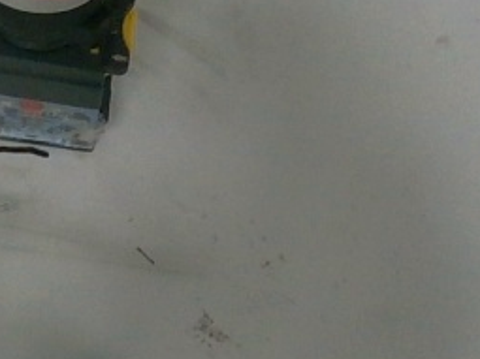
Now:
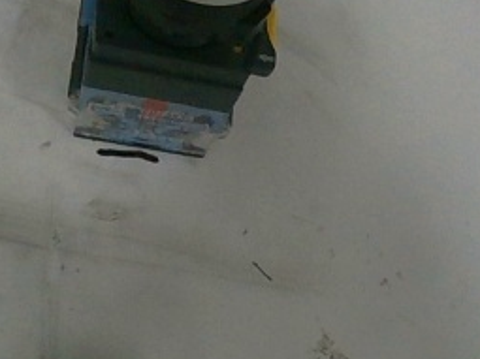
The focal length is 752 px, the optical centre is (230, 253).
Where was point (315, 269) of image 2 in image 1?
[198, 253]
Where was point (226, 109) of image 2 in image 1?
[98, 106]
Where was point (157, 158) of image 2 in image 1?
[47, 153]
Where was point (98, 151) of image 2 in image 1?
out of view
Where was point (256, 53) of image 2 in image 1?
[110, 54]
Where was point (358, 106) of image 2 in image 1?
[247, 99]
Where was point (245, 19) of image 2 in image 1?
[84, 24]
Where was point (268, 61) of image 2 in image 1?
[121, 60]
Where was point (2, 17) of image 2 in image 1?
out of view
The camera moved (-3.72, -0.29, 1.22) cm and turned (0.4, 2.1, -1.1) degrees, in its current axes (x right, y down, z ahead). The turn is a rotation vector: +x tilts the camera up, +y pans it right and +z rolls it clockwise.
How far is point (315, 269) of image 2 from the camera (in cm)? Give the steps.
Match in image 1: (198, 253)
Lens distortion: small
Without the rotation = (198, 253) rotated by (-0.4, -2.1, 1.1) degrees = (170, 257)
Disparity in x = 170 − 315 = -145 px
Pixels from centre = 170 − 230 = -60 px
Depth = (focal length × move right − pixels from centre × move ahead) ÷ disparity = (752 × (-3.72) − (-60) × 1.22) ÷ (-145) = (-2797.44 − (-73.2)) ÷ (-145) = -2724.24 ÷ (-145) = 18.8 cm
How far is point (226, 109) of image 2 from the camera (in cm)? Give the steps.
Match in image 1: (98, 106)
Lens distortion: small
Without the rotation = (98, 106) rotated by (-0.4, -2.1, 1.1) degrees = (72, 108)
Disparity in x = 72 − 226 = -154 px
Pixels from centre = 72 − 230 = -158 px
Depth = (focal length × move right − pixels from centre × move ahead) ÷ disparity = (752 × (-3.72) − (-158) × 1.22) ÷ (-154) = (-2797.44 − (-192.76)) ÷ (-154) = -2604.68 ÷ (-154) = 16.9 cm
